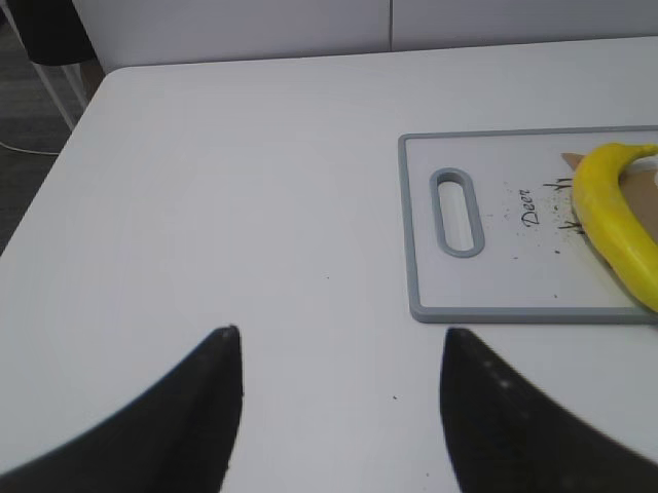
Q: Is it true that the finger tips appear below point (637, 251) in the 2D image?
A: Yes.
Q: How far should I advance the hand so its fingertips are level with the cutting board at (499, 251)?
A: About 0.295 m.
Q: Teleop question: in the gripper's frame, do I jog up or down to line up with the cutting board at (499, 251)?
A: Down.
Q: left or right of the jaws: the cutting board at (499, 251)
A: Right.
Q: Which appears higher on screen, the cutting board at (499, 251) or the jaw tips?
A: The cutting board at (499, 251).
